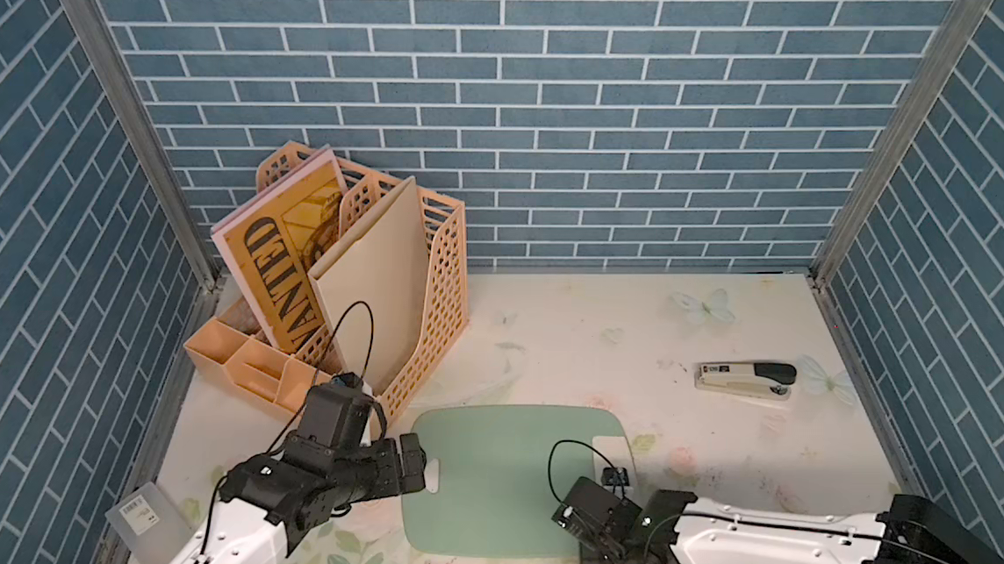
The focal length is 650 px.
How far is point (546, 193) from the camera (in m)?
1.13
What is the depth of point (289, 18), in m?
0.90
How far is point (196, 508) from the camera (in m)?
0.93
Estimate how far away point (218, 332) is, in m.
1.05
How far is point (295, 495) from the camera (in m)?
0.56
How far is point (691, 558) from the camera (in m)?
0.59
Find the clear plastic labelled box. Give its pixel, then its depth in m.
(137, 519), 0.893 m
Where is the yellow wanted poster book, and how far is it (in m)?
(270, 241), 0.924 m
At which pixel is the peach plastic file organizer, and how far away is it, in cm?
(290, 156), 104.8 cm
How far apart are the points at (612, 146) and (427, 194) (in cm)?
32.3
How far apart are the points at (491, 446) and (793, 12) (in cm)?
75.8
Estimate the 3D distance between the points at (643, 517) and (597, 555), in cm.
16.7
